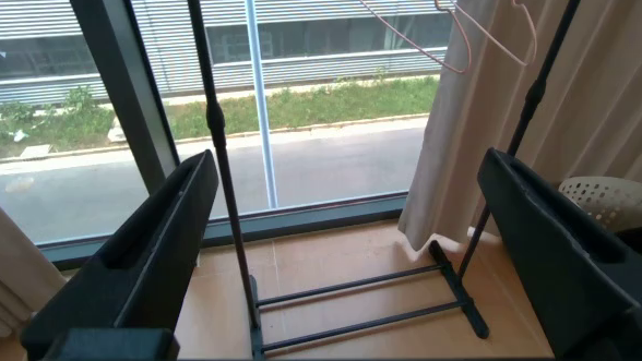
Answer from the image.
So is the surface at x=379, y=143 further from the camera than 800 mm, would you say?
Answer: yes
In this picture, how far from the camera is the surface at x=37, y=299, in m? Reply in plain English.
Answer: The camera is separated from the surface at x=37, y=299 by 1.209 m.
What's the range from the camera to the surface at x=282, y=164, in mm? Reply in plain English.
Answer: From the viewpoint of this photo, the surface at x=282, y=164 is 1428 mm away.
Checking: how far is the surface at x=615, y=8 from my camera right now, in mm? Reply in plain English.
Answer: The surface at x=615, y=8 appears at a camera distance of 992 mm.
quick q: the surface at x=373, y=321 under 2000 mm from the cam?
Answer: yes
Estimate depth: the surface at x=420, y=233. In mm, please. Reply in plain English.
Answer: Along the camera's viewing axis, the surface at x=420, y=233 is 1380 mm out.
